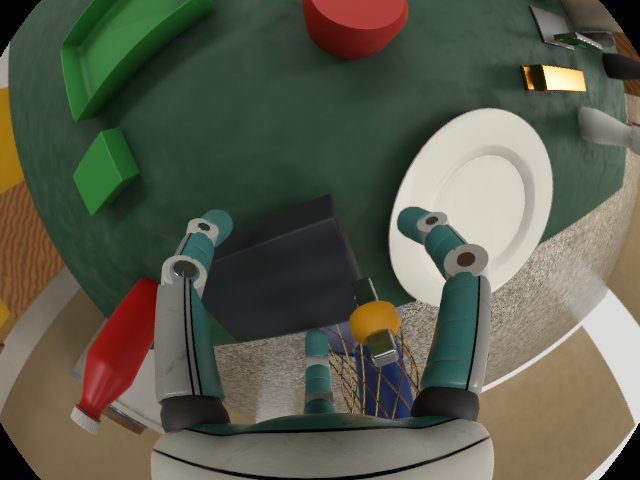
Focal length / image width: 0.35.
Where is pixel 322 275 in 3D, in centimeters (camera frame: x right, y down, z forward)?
(0.2, 2.4, 14.6)

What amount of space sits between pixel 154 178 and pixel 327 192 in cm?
17.5

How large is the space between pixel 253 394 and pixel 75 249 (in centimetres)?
276.6

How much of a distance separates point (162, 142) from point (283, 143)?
4.71 inches

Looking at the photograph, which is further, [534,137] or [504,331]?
[504,331]

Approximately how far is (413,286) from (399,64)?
212mm

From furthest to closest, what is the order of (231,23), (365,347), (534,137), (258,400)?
(258,400)
(365,347)
(534,137)
(231,23)

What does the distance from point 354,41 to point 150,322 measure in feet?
1.104

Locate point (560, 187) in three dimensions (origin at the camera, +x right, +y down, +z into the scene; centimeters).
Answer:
(32.9, -7.2, 16.8)

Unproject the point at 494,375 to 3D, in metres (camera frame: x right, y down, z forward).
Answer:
(2.911, 2.260, 2.391)

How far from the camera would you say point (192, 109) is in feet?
0.478

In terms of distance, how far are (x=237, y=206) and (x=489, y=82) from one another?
0.268 meters

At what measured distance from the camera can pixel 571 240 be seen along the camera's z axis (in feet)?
3.560

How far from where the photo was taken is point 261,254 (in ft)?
0.452

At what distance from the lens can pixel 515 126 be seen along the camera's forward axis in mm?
129

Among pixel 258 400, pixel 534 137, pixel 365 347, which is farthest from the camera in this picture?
pixel 258 400

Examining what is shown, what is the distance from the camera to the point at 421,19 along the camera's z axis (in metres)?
0.104

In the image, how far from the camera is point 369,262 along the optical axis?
0.223 metres

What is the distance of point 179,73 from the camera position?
127 mm

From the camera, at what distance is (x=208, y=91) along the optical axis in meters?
0.139

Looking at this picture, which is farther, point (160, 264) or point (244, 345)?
point (244, 345)

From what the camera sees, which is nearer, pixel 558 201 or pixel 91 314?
pixel 558 201

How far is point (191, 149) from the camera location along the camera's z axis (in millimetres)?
164
